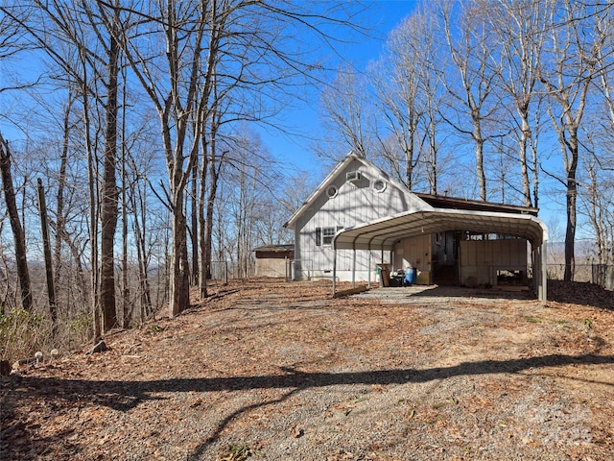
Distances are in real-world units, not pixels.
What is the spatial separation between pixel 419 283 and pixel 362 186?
5.13 meters

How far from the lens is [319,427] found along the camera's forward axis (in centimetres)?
359

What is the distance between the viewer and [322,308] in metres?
9.50

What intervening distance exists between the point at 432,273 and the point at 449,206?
2.66 m

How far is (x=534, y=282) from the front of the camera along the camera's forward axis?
1246 cm

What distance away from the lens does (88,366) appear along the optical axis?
577cm

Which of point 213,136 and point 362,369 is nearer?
point 362,369

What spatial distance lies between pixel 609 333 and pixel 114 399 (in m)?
7.58

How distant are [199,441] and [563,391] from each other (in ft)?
12.4

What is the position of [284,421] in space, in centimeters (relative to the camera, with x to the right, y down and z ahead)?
(-22, 185, 376)

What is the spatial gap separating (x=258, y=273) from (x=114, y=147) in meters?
14.5

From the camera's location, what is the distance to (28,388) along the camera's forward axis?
4715 mm

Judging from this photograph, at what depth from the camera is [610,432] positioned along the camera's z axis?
3.24 metres

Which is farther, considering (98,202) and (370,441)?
(98,202)

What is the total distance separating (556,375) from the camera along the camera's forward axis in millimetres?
4637

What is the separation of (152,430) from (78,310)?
12.6m

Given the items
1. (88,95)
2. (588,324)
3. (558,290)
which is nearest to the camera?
(588,324)

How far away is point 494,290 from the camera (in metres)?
13.0

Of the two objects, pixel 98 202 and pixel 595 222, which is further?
pixel 595 222

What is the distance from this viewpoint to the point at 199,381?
16.1 ft

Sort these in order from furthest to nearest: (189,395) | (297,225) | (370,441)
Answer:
(297,225)
(189,395)
(370,441)

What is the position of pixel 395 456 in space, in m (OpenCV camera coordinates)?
(0.70, 1.79, 3.06)

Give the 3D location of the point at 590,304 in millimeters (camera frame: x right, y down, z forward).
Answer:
(7255, 1903, 9898)
